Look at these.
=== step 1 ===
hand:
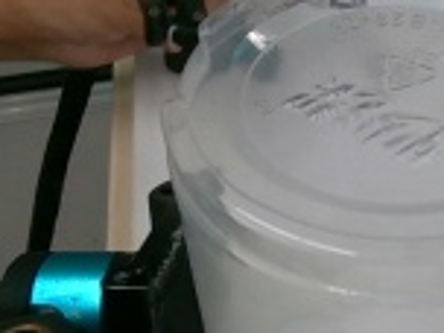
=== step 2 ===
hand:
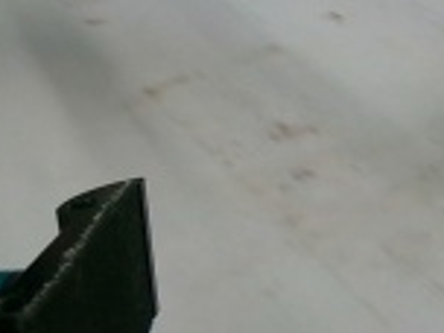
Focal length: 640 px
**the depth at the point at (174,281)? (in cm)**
20.8 cm

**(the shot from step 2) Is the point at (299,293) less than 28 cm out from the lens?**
yep

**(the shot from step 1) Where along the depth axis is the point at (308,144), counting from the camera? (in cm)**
7.8 cm

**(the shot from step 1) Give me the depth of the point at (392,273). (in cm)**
6.5 cm

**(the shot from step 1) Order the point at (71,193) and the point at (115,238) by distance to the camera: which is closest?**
the point at (115,238)

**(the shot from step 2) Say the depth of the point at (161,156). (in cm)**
26.3 cm

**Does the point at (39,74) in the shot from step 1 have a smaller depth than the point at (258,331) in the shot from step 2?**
nope

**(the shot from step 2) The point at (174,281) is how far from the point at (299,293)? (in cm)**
4.1 cm

